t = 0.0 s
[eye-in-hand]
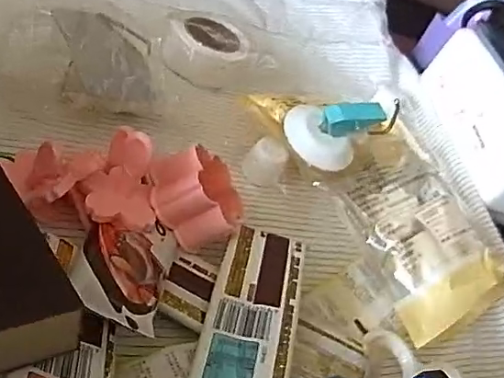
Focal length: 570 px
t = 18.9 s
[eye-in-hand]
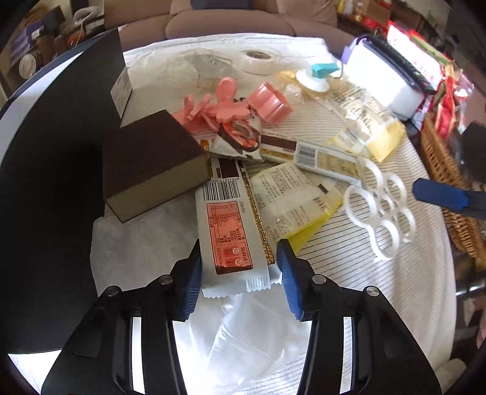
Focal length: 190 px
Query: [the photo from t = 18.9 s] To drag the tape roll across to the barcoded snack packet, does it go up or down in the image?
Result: Down.
